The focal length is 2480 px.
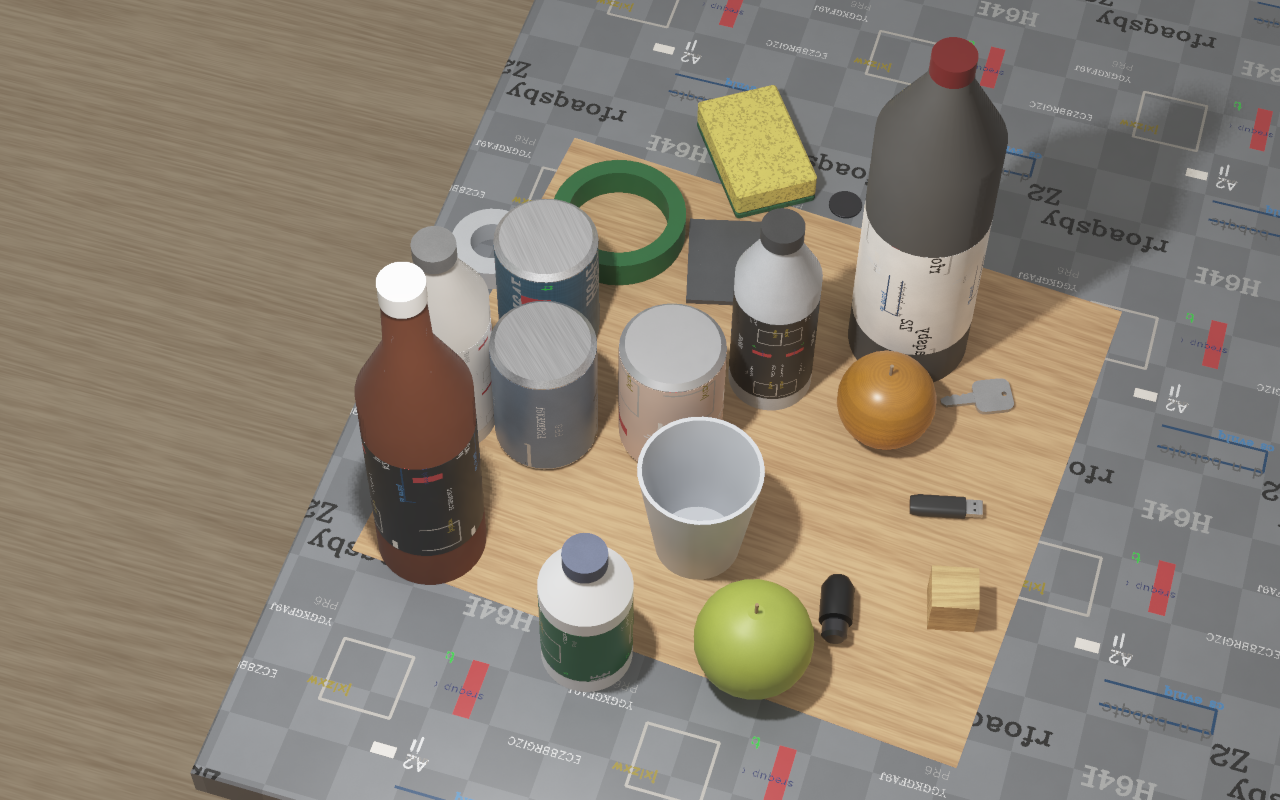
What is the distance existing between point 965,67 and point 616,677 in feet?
1.527

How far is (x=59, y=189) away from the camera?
287.0 cm

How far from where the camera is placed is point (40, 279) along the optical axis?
2.798 meters

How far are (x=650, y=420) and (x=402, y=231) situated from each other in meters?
1.181

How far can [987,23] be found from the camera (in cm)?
200.6

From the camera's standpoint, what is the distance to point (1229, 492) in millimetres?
1760

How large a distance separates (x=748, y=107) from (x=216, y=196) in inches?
43.62

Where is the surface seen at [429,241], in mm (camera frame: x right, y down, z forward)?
(-138, -104, 1627)

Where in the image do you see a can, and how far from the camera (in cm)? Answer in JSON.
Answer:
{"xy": [668, 371], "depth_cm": 168.1}

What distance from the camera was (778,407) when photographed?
70.59 inches

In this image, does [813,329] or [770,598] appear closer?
[770,598]

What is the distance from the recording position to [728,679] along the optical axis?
1623 millimetres

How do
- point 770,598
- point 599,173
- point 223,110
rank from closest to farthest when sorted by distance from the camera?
point 770,598, point 599,173, point 223,110

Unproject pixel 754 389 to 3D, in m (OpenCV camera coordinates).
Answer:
(0.082, -0.008, 1.778)

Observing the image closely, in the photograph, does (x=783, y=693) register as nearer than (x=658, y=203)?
Yes

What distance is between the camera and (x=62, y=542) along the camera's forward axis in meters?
2.608

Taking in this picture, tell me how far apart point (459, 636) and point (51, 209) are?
1.342 metres

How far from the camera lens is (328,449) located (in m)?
2.674
